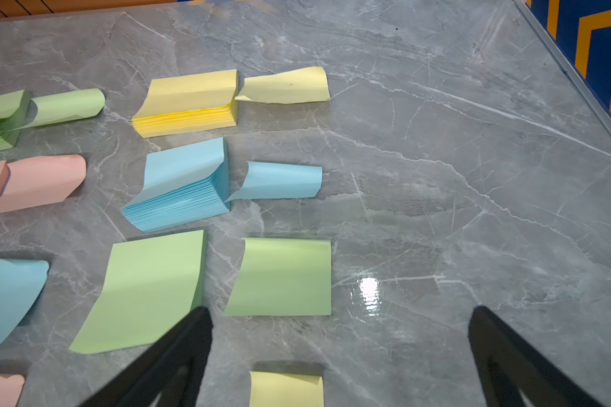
**Question:** Please report the distance between the fingertips and the pink page at (x=46, y=178). Answer in a sentence.
**Answer:** The gap from the gripper tips to the pink page at (x=46, y=178) is around 13.4 inches.

**Question:** The curled yellow page at (x=299, y=86) - up or down from the gripper axis in the wrist image? Answer in a sentence.
**Answer:** In this camera frame, the fingers aim at the curled yellow page at (x=299, y=86) once they move up.

**Question:** Sideways distance, fingertips to the blue page at (x=273, y=181)? Answer in a sentence.
**Answer:** Seen from the wrist camera, the blue page at (x=273, y=181) is offset from the fingertips by 2.6 inches left.

**Question:** how much further does the gripper need to advance to be level with the blue page at (x=273, y=181)
Answer in a sentence.
**Answer:** The forward distance from the fingertips along the gripper's axis to the blue page at (x=273, y=181) is 6.4 inches.

**Question:** Estimate the left/right move needed to align the gripper with the curled yellow page at (x=299, y=86). Answer in a sentence.
**Answer:** The arm's lateral step to align the jaws with the curled yellow page at (x=299, y=86) is 2.1 inches left.

**Question:** What forward advance puts the fingertips level with the curled yellow page at (x=299, y=86)? Answer in a sentence.
**Answer:** Looking down the gripper's axis, the fingertips are behind the curled yellow page at (x=299, y=86) by 10.5 inches.

